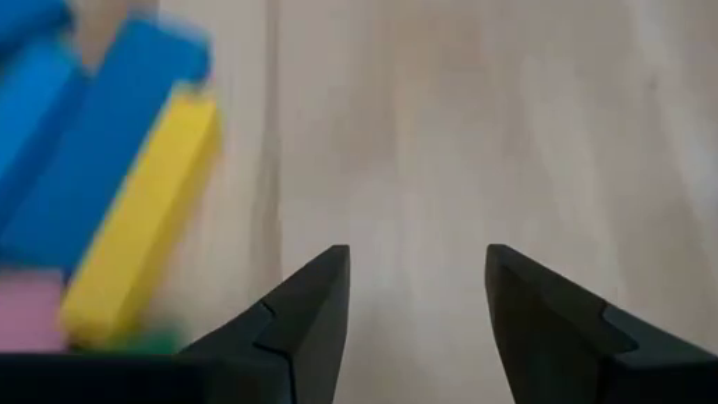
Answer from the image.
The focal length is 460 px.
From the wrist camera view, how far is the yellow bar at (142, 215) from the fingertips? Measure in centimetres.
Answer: 8.2 cm
